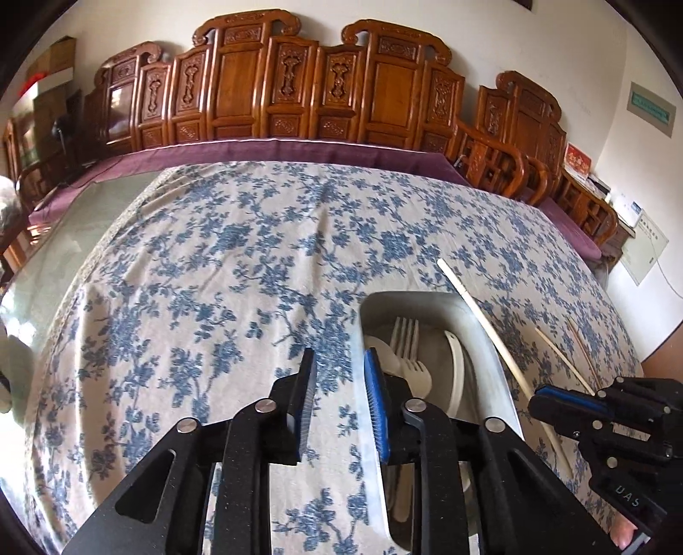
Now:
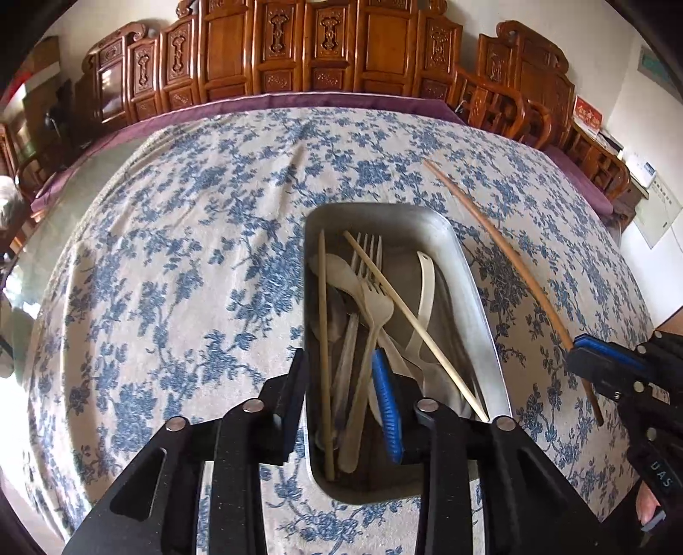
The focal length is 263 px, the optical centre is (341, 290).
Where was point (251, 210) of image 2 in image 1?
[284, 280]
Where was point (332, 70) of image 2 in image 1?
[338, 119]
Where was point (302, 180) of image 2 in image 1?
[331, 251]
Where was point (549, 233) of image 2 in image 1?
[549, 297]
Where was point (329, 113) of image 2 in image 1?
[345, 173]
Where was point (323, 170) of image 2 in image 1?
[350, 241]
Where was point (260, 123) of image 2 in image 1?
[278, 177]
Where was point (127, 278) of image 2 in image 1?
[152, 340]
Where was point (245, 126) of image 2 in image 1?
[263, 179]
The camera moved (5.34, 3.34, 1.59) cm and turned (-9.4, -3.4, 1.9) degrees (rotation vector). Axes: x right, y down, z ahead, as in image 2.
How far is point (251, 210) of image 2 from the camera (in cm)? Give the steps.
In image 1: (284, 280)
Lens distortion: too large to triangulate
Depth by eye ≈ 27.6 cm
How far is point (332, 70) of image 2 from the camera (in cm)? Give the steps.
In image 1: (338, 119)
Lens distortion: too large to triangulate
Depth by eye ≈ 82.9 cm
